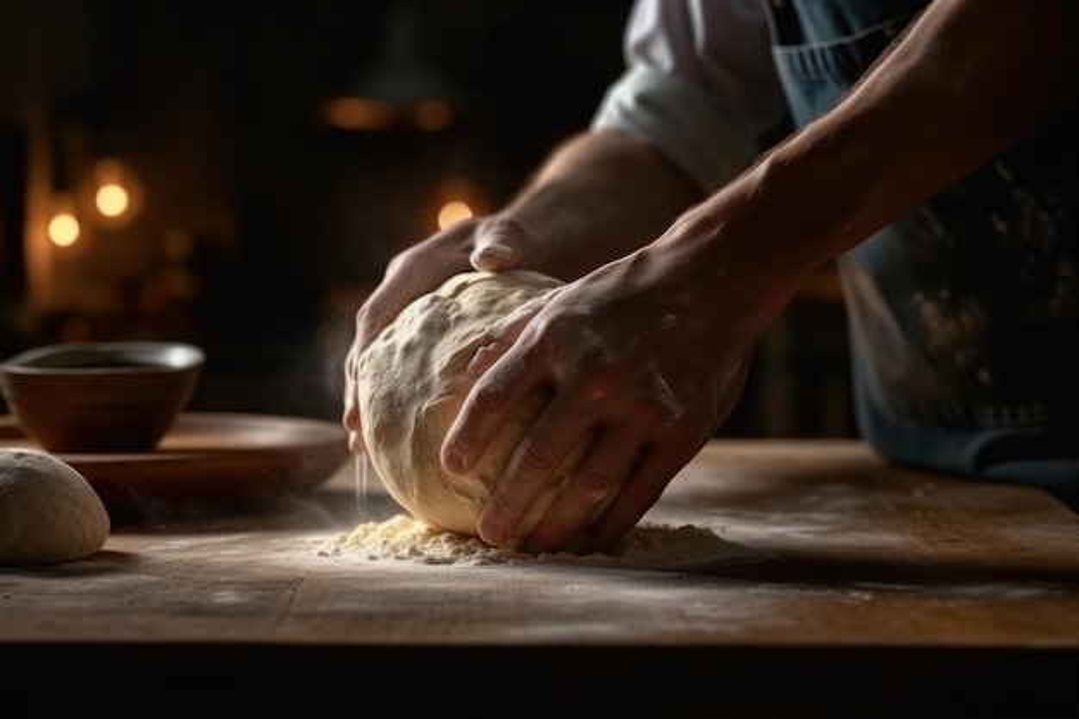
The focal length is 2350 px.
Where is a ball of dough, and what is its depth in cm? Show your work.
Location: (436, 392)
Edge pixels: (430, 523), (461, 275)
Apparent size = √((461 - 430)² + (523 - 275)²) = 250 px
True size ≈ 17.0 cm
Depth = focal length · true size / apparent size = 2350 · 17.0 / 250 = 159.8 cm
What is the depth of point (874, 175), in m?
1.520
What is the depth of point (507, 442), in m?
1.531
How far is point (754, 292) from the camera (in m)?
1.515
